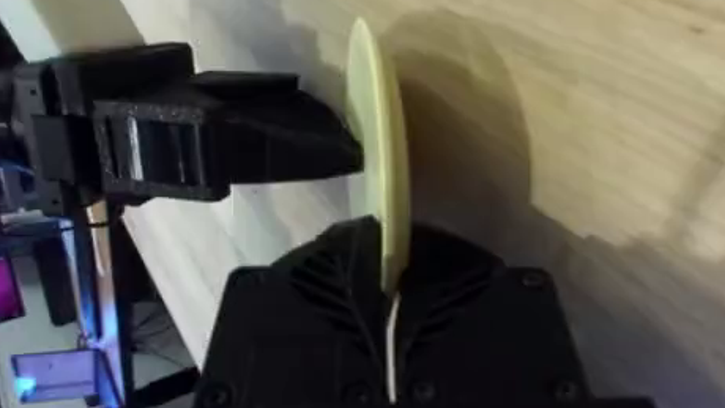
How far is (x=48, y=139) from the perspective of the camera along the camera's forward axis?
230mm

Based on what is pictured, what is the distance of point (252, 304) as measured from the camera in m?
0.145

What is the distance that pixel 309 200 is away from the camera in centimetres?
31.5

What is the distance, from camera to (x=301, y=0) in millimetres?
277

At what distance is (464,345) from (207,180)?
0.130m

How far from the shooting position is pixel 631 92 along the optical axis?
0.148 meters

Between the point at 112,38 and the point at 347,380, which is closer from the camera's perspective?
the point at 347,380

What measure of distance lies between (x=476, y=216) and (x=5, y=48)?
0.237 metres

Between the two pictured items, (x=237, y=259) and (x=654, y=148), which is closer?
(x=654, y=148)

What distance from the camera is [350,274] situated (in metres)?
0.154

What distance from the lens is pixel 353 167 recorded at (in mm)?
238

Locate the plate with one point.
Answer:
[380, 150]

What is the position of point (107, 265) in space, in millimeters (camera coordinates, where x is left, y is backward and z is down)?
(574, -1329, 138)

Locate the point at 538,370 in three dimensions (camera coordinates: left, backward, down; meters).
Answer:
(-0.037, -0.121, 0.035)

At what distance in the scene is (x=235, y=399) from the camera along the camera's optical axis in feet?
0.386

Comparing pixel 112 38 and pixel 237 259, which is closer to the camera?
pixel 112 38

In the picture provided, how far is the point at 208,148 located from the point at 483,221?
0.105 m

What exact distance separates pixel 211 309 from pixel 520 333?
42.2 cm
